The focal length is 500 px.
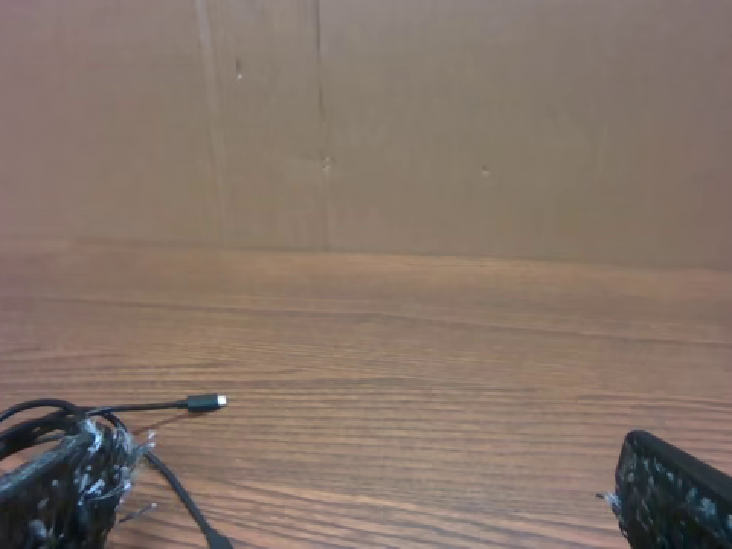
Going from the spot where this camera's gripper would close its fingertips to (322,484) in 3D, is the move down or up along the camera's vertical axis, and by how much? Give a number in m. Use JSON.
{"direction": "down", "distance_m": 0.100}

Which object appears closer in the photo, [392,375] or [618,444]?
[618,444]

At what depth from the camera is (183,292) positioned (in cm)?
56.8

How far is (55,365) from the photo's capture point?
446 mm

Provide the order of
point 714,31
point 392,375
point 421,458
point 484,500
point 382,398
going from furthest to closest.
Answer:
point 714,31 → point 392,375 → point 382,398 → point 421,458 → point 484,500

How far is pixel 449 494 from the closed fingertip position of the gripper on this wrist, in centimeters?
24.0

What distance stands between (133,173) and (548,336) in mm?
562

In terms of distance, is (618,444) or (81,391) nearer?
(618,444)

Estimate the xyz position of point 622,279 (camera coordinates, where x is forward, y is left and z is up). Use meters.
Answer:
(0.559, -0.296, -0.006)

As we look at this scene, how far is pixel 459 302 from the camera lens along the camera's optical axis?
1.719 ft

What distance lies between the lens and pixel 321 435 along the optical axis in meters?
0.36

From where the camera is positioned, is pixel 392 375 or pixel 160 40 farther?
pixel 160 40

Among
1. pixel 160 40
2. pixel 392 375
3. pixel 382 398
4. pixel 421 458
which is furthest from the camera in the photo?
pixel 160 40

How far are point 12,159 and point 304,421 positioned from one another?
613 mm

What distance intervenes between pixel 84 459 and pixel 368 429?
29.7 cm

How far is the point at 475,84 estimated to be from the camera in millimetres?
545

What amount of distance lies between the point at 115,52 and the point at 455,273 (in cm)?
49.3

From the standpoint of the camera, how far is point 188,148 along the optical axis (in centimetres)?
64.1

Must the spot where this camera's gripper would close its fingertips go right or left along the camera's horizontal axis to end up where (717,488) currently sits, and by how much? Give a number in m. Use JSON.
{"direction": "right", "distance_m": 0.047}

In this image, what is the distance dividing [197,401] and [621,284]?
45.7 centimetres

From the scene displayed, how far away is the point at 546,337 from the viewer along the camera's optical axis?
458mm

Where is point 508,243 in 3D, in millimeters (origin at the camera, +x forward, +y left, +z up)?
(614, -179, 39)

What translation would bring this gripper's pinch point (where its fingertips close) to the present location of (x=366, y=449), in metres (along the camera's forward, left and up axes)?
(0.248, 0.001, -0.087)

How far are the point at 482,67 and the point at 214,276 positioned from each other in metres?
0.39

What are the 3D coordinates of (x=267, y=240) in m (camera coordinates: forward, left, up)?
(0.675, 0.133, 0.046)

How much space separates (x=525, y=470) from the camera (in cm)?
32.1

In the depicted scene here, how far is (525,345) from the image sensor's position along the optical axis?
17.67 inches
